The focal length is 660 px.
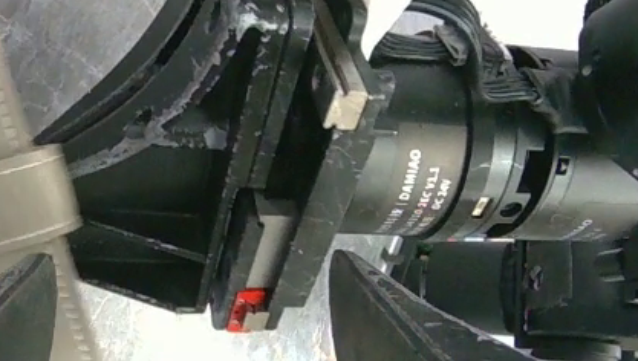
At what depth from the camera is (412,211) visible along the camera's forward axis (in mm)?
177

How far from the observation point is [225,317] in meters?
0.18

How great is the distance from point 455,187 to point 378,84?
0.05 m

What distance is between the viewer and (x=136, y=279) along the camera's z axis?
18.4 cm

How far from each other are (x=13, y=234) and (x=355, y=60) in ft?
0.29

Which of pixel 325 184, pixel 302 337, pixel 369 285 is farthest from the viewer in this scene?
pixel 302 337

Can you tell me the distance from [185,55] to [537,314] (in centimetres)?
32.4

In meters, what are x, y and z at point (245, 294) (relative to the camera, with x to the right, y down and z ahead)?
(-0.020, 0.030, 0.176)

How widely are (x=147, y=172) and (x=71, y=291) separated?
0.04 m

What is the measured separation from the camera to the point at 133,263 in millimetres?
184

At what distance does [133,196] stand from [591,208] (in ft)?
0.40

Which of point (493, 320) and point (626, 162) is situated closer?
point (626, 162)

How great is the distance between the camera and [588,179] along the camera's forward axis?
187 millimetres

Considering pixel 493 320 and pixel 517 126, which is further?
pixel 493 320

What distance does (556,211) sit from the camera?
7.48 inches

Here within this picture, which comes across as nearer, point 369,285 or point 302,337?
point 369,285

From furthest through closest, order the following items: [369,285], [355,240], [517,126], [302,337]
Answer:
[355,240]
[302,337]
[517,126]
[369,285]

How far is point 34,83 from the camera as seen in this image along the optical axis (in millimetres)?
217

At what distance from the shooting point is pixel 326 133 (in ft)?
0.47

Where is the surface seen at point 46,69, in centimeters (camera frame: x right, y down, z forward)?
(-9.6, -4.0, 22.2)

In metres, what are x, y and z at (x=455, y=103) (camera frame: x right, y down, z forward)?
(0.032, -0.019, 0.172)

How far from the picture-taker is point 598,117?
0.559ft
